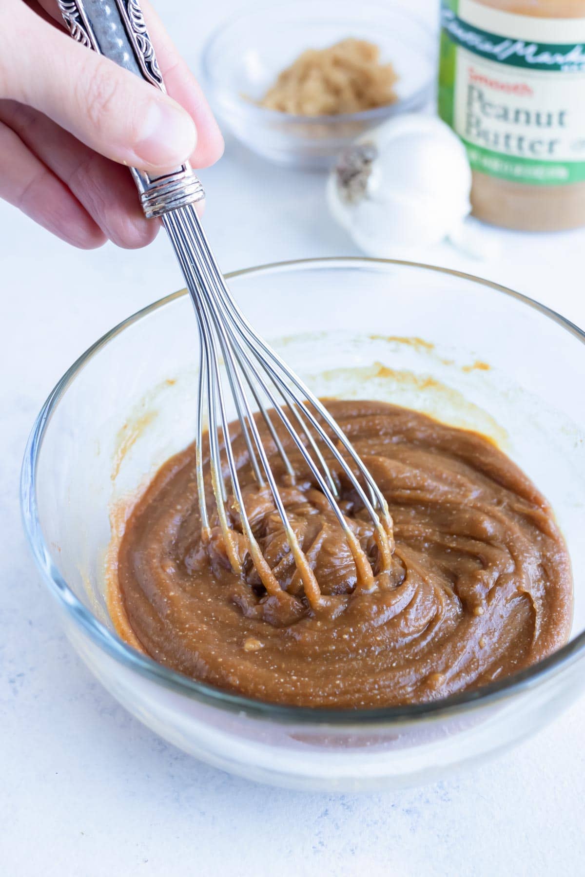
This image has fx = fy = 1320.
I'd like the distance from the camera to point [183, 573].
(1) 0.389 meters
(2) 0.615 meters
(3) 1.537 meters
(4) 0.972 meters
(1)
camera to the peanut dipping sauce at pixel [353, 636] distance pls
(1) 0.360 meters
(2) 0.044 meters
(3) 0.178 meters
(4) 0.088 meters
(1)
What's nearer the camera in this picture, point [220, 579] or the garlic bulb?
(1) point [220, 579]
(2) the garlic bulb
(1)
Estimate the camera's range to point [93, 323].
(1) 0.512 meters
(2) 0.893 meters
(1)
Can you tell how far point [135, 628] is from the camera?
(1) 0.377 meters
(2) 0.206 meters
(1)
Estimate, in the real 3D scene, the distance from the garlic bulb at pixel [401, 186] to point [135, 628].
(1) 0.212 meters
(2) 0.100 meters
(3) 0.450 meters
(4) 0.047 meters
(1)
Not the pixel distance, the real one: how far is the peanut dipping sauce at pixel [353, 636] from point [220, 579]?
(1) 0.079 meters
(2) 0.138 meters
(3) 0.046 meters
(3)
